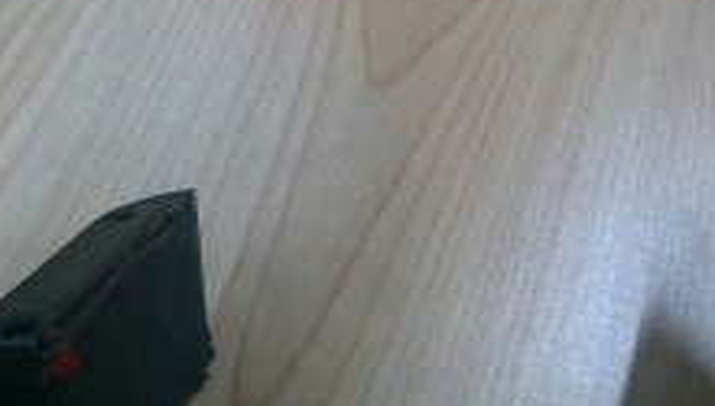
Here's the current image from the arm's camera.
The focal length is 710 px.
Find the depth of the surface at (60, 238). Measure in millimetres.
110 millimetres
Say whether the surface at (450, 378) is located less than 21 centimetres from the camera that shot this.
Yes
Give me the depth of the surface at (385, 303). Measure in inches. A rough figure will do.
4 inches
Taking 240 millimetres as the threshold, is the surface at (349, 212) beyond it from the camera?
No
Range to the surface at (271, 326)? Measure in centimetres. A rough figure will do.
10 centimetres
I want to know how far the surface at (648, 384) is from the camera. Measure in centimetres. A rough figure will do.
10 centimetres
